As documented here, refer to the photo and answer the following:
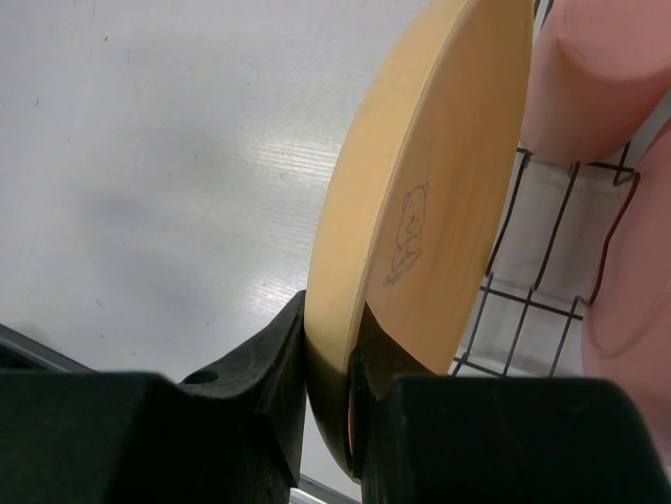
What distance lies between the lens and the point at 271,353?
0.089 meters

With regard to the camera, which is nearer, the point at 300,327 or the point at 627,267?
the point at 300,327

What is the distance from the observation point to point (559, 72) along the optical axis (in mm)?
195

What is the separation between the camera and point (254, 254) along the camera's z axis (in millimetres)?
420

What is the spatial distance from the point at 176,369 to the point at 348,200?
1.439ft

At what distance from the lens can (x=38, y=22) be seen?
0.531 meters

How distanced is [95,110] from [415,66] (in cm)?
53.2

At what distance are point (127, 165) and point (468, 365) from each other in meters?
0.430

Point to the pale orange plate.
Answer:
(419,189)

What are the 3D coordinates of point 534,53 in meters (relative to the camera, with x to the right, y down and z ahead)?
(0.103, -0.107, 0.221)

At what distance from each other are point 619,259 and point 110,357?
0.527 m

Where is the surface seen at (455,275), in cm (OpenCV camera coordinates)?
(5.8, 1.3, 21.6)

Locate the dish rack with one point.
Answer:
(545, 247)

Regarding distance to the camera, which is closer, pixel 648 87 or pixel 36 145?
pixel 648 87

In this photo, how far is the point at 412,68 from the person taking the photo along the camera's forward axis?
0.091 meters

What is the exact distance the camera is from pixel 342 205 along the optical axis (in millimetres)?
91

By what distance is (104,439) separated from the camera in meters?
0.031

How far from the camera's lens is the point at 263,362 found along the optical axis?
0.084 m

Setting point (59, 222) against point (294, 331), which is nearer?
point (294, 331)
